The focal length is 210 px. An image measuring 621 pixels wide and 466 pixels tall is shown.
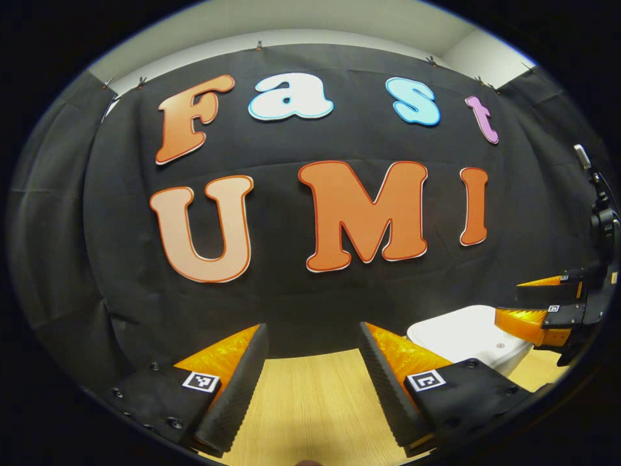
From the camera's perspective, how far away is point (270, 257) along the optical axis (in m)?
0.498

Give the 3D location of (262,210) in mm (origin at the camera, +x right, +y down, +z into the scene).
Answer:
(-114, -62, 479)

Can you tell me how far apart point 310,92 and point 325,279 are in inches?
23.15

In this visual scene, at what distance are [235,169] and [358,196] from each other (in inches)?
12.42

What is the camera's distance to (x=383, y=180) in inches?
20.13

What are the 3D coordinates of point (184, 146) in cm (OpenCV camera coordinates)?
(-33.5, -26.2, 43.2)

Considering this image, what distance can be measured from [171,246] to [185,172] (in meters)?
0.219

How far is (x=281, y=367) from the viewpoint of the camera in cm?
56.1

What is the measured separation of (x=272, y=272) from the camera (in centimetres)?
50.5

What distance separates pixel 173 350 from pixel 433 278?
35.24 inches

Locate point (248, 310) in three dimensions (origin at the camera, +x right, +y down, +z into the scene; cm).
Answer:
(-17.1, 24.0, 51.3)

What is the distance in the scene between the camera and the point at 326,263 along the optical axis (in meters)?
0.515

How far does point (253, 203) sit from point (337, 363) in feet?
2.080

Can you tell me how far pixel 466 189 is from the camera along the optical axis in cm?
52.4

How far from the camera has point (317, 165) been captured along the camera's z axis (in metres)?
0.485

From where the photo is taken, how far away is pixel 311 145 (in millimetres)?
480

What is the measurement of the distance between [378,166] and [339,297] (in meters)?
0.417

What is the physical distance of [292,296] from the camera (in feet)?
1.723
